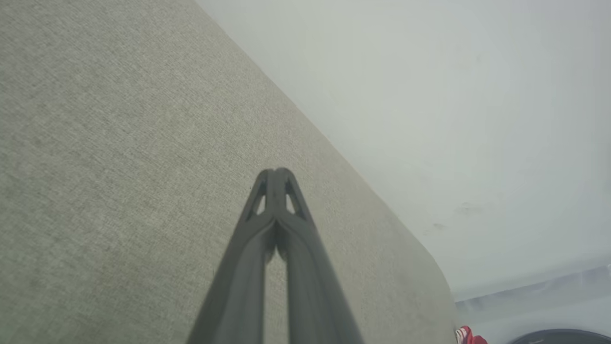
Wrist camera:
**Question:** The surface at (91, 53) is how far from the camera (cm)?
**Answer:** About 18.8 centimetres from the camera.

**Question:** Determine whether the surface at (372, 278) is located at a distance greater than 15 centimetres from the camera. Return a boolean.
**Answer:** True

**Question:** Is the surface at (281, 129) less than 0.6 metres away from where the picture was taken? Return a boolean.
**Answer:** True

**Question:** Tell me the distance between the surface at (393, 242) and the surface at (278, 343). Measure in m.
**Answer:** Roughly 0.310 metres in a straight line.

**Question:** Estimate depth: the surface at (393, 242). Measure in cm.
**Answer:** Around 47.7 centimetres.

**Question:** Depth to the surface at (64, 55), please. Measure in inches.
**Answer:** Maybe 6.7 inches.

